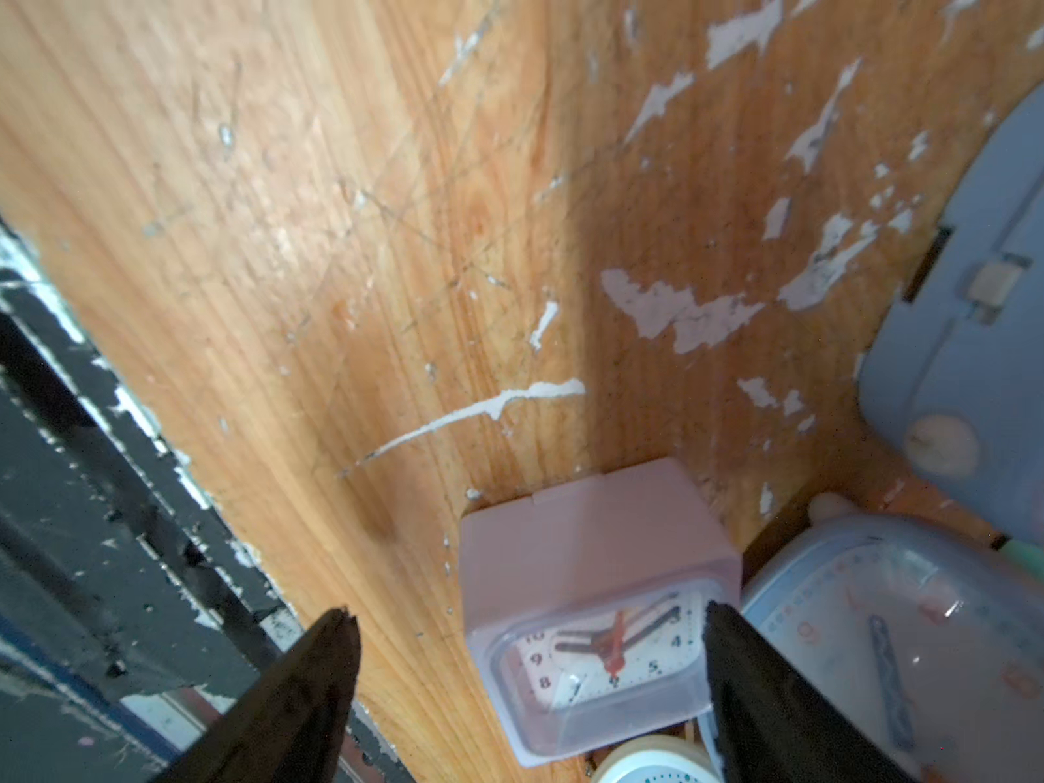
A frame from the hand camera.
Q1. What width must the gripper clear to close on the tiny white square alarm clock @ x=596, y=566?
A1. 0.060m

